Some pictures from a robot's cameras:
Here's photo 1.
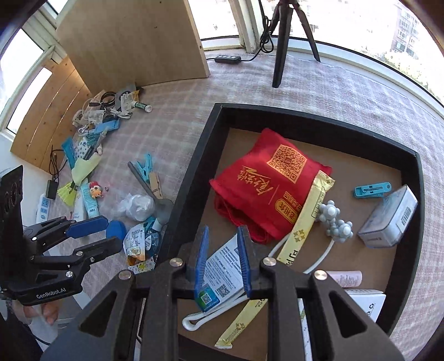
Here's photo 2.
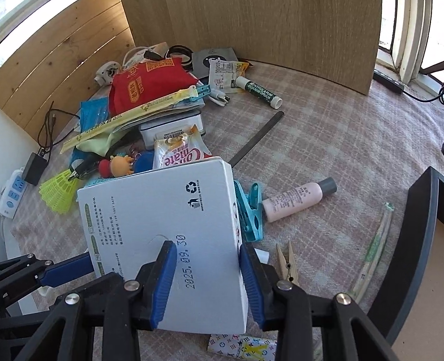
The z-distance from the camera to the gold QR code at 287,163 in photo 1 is 16.6 cm.
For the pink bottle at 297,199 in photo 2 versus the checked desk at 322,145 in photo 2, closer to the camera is the pink bottle.
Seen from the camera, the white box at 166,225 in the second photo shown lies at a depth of 12.0 cm.
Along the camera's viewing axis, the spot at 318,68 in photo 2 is 24.6 cm out.
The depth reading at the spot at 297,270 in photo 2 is 15.1 cm.
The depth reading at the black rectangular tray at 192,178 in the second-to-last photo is 19.1 cm.
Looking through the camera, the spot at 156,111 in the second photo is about 20.0 cm away.
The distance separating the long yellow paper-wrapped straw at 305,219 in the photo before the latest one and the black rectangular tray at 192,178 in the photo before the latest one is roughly 13.0 cm.
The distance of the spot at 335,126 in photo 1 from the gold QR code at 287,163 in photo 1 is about 8.5 cm.
